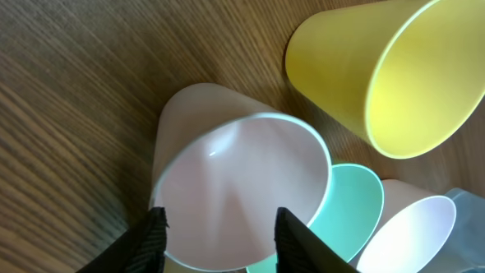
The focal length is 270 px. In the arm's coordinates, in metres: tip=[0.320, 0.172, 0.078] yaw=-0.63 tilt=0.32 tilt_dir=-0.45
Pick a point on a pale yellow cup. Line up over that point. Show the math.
Pale yellow cup: pixel (398, 94)
Spot straight below the gripper: (177, 124)
Gap right in the picture: about 0.126 m
Gap up in the picture: about 0.025 m
Picture right, in the arm's axes = (cos(yaw), sin(yaw)) = (cos(-0.63), sin(-0.63)) = (0.808, -0.589)
Picture up, in the arm's axes = (-sin(yaw), cos(yaw)) = (0.589, 0.808)
Move = gap right * picture right + gap up * picture up = 0.126 * (0.808, -0.589) + 0.025 * (0.589, 0.808) = (0.117, -0.054) m
Goal = tip + move = (0.320, 0.172) + (0.117, -0.054) = (0.437, 0.118) m
Distance to move = sqrt(0.117^2 + (-0.054)^2) = 0.129 m
Lined up to begin with (within 0.02 m)? 0.129 >= 0.02, so no
